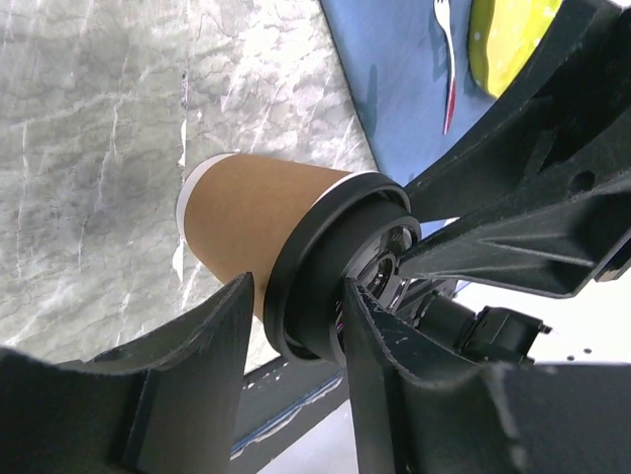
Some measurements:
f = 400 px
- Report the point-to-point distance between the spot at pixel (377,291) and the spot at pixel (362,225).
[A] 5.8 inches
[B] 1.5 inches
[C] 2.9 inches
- [B]
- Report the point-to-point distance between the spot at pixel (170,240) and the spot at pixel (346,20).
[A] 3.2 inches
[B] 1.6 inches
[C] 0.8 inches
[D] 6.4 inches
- [D]
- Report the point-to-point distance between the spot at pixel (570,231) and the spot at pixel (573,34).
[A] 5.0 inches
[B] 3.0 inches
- [B]
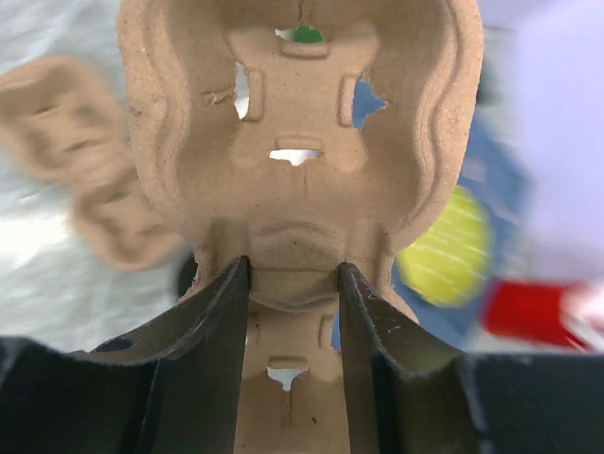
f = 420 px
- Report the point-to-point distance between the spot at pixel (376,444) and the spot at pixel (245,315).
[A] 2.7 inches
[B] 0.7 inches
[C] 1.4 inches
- [A]
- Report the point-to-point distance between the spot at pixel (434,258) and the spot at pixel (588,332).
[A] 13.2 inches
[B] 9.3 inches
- [B]
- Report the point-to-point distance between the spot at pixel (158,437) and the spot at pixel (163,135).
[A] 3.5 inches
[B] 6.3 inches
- [A]
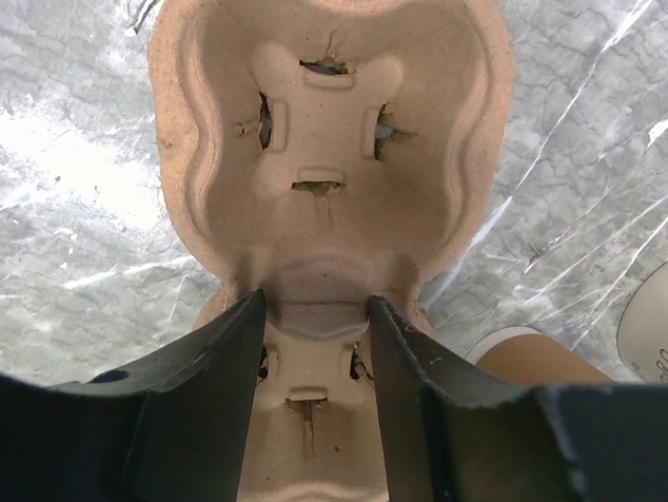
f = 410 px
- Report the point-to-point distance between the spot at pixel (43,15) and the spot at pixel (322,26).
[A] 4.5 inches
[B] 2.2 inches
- [A]
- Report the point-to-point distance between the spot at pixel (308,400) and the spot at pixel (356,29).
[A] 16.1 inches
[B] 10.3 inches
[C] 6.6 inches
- [C]
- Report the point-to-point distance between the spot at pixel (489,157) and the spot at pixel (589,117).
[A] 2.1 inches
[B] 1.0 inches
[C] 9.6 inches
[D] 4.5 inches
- [D]
